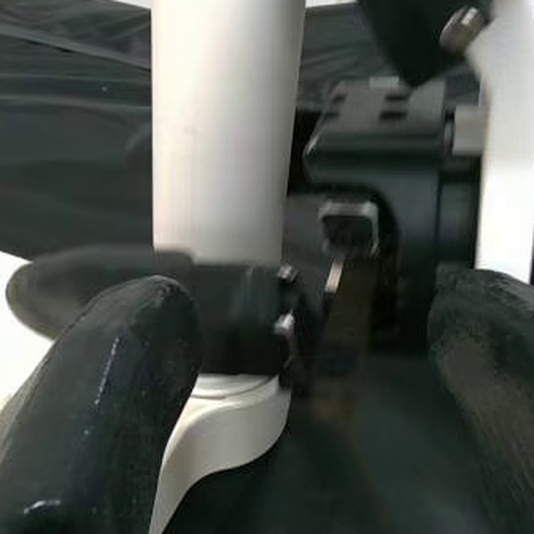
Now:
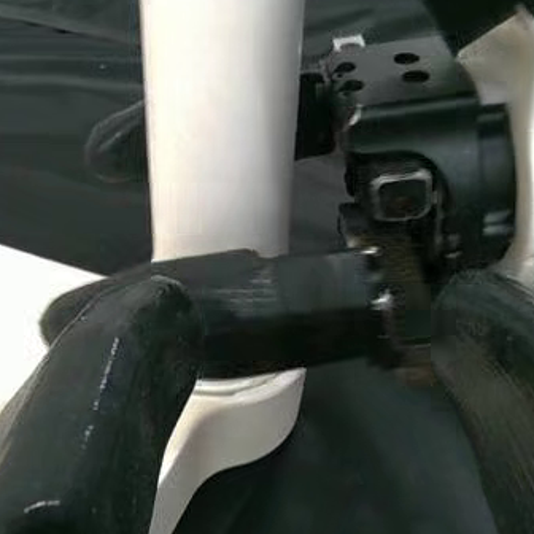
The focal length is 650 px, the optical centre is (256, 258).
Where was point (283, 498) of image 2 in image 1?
[265, 511]
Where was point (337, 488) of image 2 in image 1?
[317, 503]
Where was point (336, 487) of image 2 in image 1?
[316, 502]
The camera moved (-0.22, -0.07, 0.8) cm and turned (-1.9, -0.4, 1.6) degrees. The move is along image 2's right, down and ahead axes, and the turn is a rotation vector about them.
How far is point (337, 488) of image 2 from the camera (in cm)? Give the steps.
Match in image 1: (317, 503)
Lens distortion: small
Without the rotation = (317, 503) rotated by (1.9, 0.4, -1.6) degrees = (327, 477)
Shift in y = 477 - 488 = -11 px
Pixels from centre = 477 - 258 = 219 px
Depth = (focal length * move down - pixels from centre * move ahead) / shift = (650 * (-0.07) - 219 * 0.8) / (-11) = (-45.5 - 175.2) / (-11) = -220.7 / (-11) = 20.1 cm
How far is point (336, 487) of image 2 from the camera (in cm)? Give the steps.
Match in image 1: (316, 502)
Lens distortion: small
Without the rotation = (316, 502) rotated by (1.9, 0.4, -1.6) degrees = (326, 476)
Shift in y = 476 - 487 = -11 px
Pixels from centre = 476 - 258 = 218 px
Depth = (focal length * move down - pixels from centre * move ahead) / shift = (650 * (-0.07) - 218 * 0.8) / (-11) = (-45.5 - 174.4) / (-11) = -219.9 / (-11) = 20.0 cm
